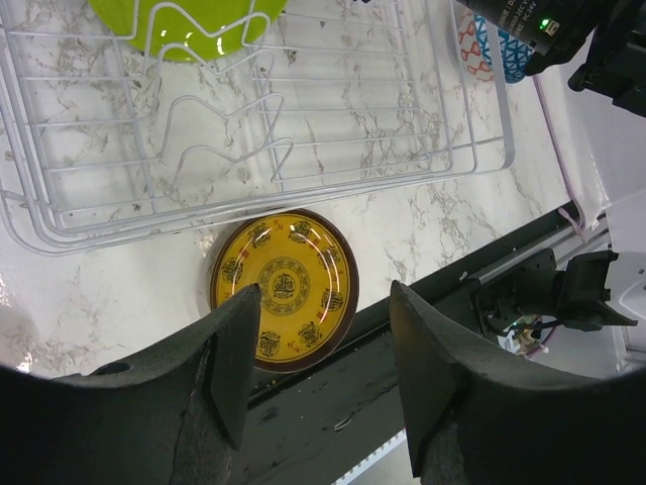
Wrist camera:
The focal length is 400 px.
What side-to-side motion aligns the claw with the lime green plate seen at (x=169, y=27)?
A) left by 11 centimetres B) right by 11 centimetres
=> A)
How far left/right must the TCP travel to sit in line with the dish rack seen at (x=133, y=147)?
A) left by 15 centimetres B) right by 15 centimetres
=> A)
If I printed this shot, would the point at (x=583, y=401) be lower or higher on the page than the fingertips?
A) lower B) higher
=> A)
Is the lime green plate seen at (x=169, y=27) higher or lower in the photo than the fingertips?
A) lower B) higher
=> B)
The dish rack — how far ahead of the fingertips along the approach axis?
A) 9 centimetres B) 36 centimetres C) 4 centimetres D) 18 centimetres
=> D)
